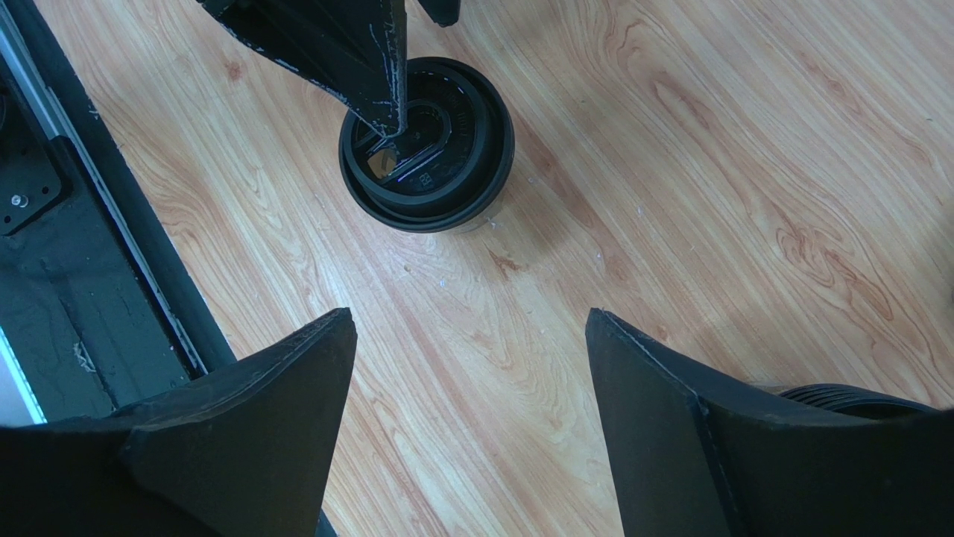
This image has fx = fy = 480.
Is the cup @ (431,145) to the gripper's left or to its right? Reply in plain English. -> My answer: left.
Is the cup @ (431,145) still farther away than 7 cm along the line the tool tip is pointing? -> yes
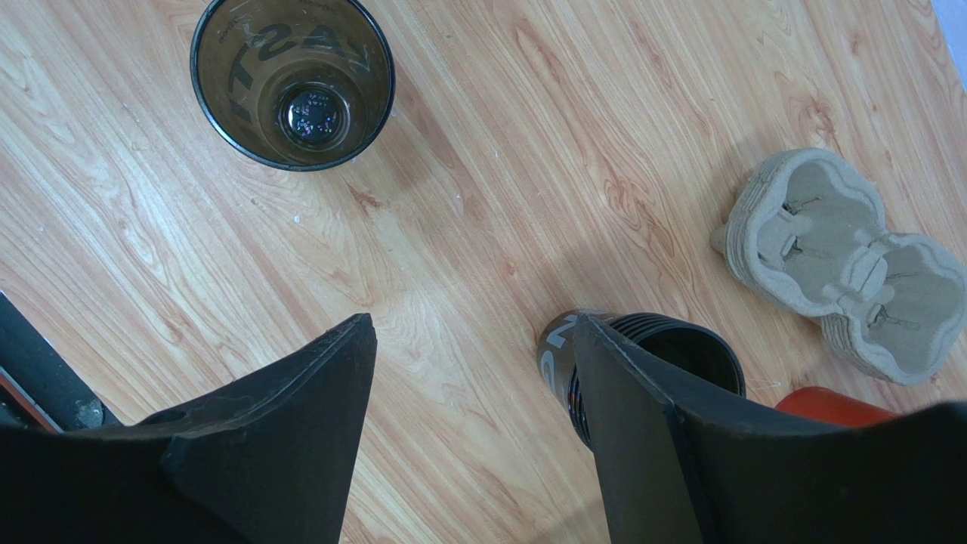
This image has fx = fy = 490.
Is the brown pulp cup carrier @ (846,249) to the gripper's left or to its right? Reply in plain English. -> My answer: right.
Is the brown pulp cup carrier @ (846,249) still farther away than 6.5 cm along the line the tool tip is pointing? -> yes
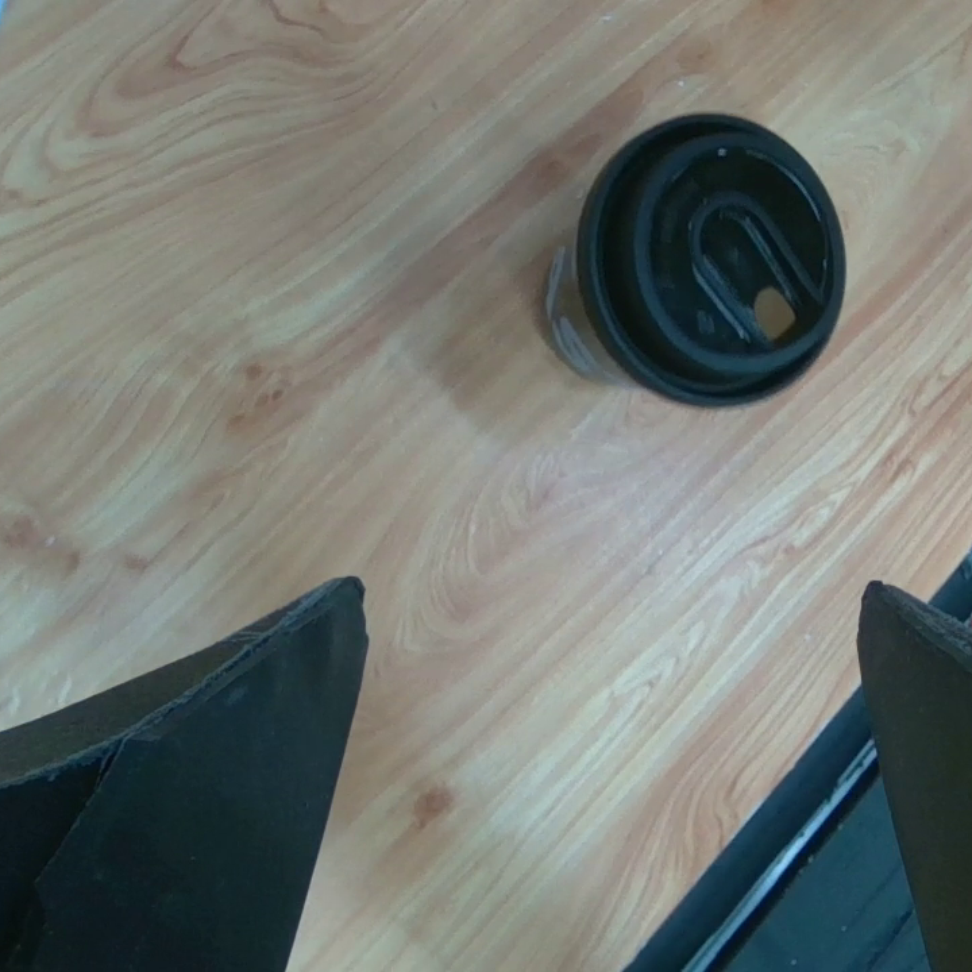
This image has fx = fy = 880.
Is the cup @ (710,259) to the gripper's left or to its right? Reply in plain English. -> My answer: right.
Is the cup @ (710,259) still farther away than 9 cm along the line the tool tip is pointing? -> yes
